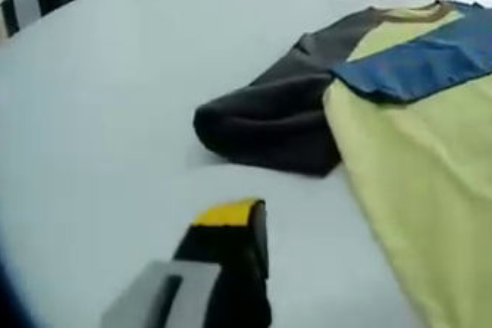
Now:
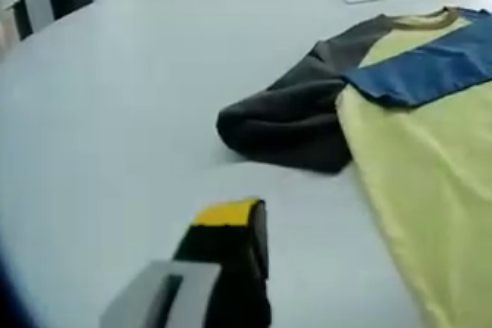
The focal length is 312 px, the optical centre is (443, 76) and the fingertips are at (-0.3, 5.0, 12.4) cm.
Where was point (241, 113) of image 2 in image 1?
[221, 110]
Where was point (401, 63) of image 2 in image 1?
[393, 57]
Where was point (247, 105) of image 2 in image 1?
[227, 101]
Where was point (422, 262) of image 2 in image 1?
[423, 273]
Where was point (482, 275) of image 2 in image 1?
[488, 283]
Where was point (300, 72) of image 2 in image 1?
[284, 67]
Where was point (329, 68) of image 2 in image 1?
[315, 62]
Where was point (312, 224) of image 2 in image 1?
[301, 232]
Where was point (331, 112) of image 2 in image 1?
[317, 109]
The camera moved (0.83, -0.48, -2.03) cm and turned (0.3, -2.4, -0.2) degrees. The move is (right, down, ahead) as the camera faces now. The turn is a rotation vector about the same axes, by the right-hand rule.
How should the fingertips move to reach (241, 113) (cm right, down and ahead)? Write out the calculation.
Same point in image 1: (221, 110)
Lens distortion: too large to triangulate
Depth by eye ≈ 23.7 cm
Right of the camera ≈ -18.3 cm
Down from the camera ≈ 3.3 cm
From the fingertips = (right, down, depth) - fingertips = (-18.3, 3.3, 23.7) - (-0.3, 5.0, 12.4) = (-18.0, -1.7, 11.3) cm
Between the fingers? no
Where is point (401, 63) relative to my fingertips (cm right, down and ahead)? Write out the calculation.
Same point in image 1: (393, 57)
Lens distortion: small
Corrected for the turn = (393, 57) rotated by (-0.3, 2.4, 0.2) degrees = (406, 59)
Disparity in x = 406 - 401 = 5 px, too small to triangulate
Depth by eye ≈ 37.3 cm
Right of the camera = (x - centre x) × depth / focal length = (401 - 443) × 37.3 / 312 = -5.0 cm
Down from the camera = (y - centre y) × depth / focal length = (63 - 76) × 37.3 / 312 = -1.6 cm
From the fingertips = (right, down, depth) - fingertips = (-5.0, -1.6, 37.3) - (-0.3, 5.0, 12.4) = (-4.7, -6.6, 24.9) cm
Between the fingers? no
